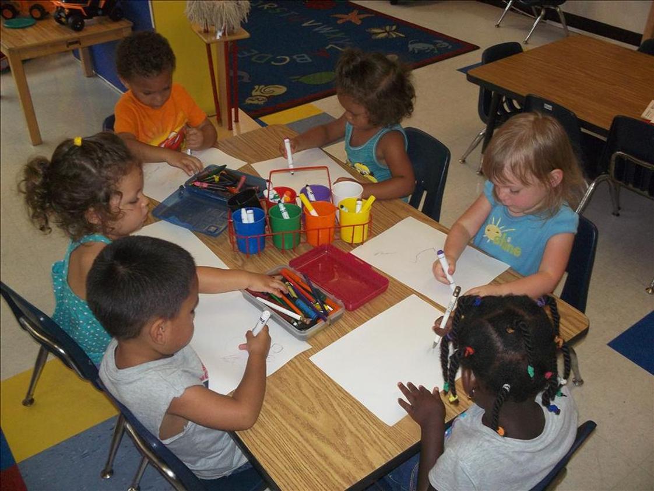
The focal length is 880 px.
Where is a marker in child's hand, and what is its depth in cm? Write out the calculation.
Pixel: (447, 314)
Endpoints: (433, 348), (459, 287)
Span in pixels = √((459 − 433)² + (348 − 287)²) = 66 px
Real span ≈ 12.8 cm
Depth = focal length × real span / span in pixels = 880 × 12.8 / 66 = 170.7 cm
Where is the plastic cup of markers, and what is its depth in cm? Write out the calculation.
Pixel: (285, 225)
Endpoints: (285, 249), (286, 203)
Span in pixels = √((286 − 285)² + (249 − 203)²) = 46 px
Real span ≈ 9.9 cm
Depth = focal length × real span / span in pixels = 880 × 9.9 / 46 = 189.4 cm
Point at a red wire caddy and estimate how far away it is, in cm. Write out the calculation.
Pixel: (302, 227)
Endpoints: (228, 227), (371, 215)
Span in pixels = √((371 − 228)² + (227 − 215)²) = 144 px
Real span ≈ 31.1 cm
Depth = focal length × real span / span in pixels = 880 × 31.1 / 144 = 190.1 cm
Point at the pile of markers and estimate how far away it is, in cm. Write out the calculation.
Pixel: (299, 302)
Endpoints: (248, 290), (333, 314)
Span in pixels = √((333 − 248)² + (314 − 290)²) = 88 px
Real span ≈ 17.2 cm
Depth = focal length × real span / span in pixels = 880 × 17.2 / 88 = 172.0 cm
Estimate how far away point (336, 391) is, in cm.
158.9
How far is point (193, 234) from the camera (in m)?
1.96
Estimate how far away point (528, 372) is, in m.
1.45
